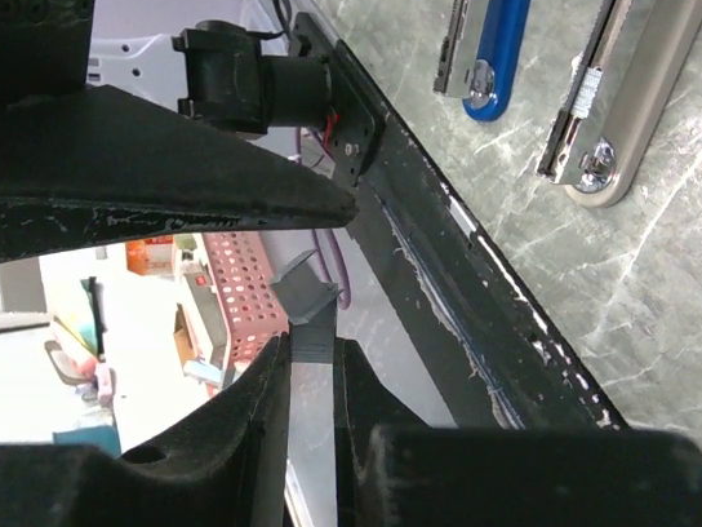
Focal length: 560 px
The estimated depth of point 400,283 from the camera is 449 mm.
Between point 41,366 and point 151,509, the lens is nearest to point 151,509.
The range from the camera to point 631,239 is 269 mm.
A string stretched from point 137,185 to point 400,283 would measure 352 mm.
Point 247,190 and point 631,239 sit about 217 mm from each other.
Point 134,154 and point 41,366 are 3267 mm apart.
